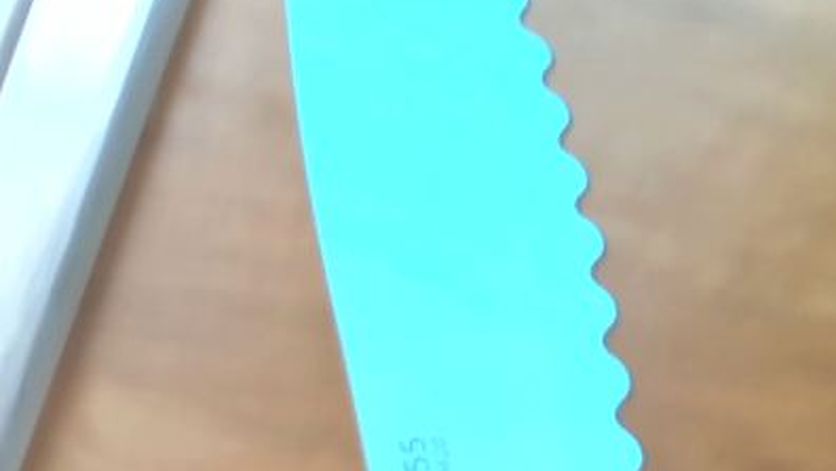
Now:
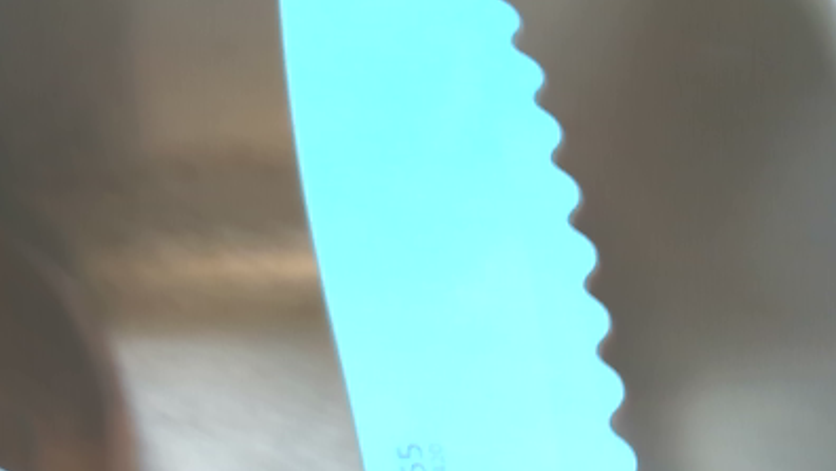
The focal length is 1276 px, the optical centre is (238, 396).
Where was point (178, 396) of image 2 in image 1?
out of view
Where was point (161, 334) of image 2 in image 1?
out of view
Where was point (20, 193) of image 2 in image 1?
out of view
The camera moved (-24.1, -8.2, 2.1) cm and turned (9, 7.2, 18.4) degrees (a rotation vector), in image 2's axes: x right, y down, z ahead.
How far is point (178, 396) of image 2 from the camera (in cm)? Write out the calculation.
Same point in image 1: out of view, so can't triangulate
Depth ≈ 46.8 cm
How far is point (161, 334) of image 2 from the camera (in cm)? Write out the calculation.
Same point in image 1: out of view, so can't triangulate
Depth ≈ 47.4 cm
